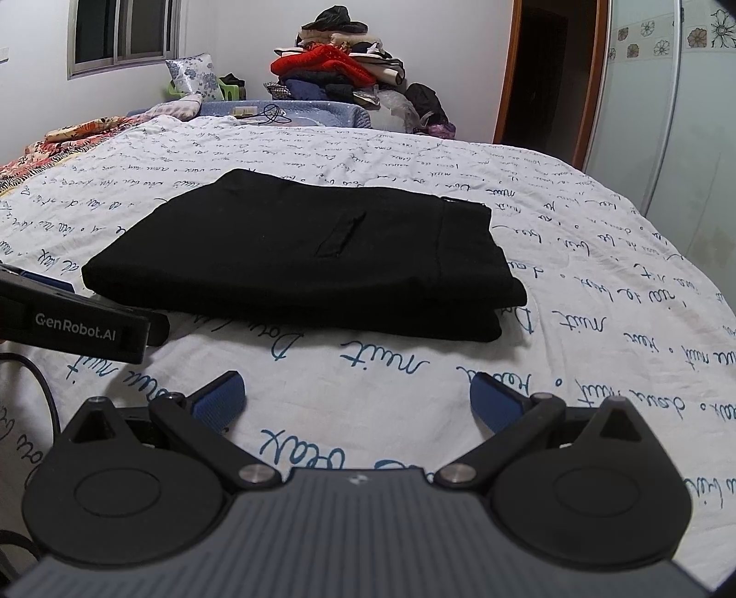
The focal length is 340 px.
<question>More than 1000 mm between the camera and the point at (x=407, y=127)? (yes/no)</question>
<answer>yes</answer>
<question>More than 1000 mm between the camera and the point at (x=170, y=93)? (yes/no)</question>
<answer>yes</answer>
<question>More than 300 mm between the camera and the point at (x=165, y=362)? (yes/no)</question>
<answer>no</answer>
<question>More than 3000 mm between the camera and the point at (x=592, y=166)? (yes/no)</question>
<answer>no</answer>
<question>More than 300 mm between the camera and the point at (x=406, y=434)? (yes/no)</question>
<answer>no</answer>
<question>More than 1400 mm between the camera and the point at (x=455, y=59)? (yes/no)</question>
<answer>yes</answer>
